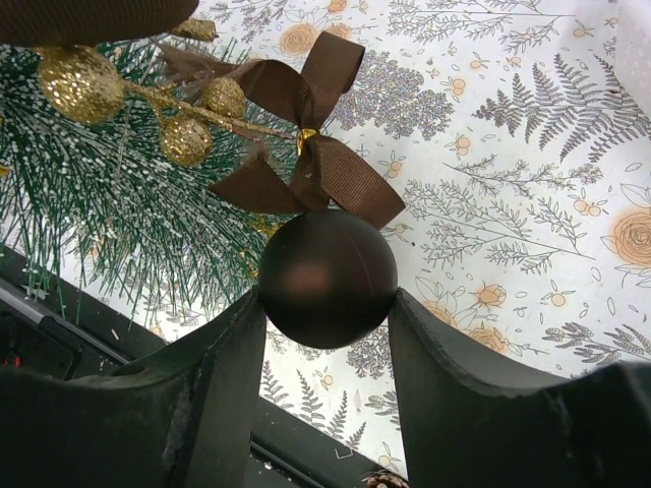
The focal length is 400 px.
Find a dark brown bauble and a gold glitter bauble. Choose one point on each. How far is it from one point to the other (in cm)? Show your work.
Dark brown bauble: pixel (329, 273), depth: about 12.4 cm
Gold glitter bauble: pixel (79, 80), depth: about 7.5 cm
Difference across the image: about 6.2 cm
Depth difference = 12.4 - 7.5 = 4.9 cm
Total distance = sqrt(difference across the image^2 + depth difference^2) = sqrt(6.2^2 + 4.9^2) = 7.9 cm
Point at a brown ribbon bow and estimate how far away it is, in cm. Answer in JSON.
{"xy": [329, 172], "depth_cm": 15.1}
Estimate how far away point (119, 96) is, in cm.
8.1
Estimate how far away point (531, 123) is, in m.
0.335
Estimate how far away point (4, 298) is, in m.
0.432
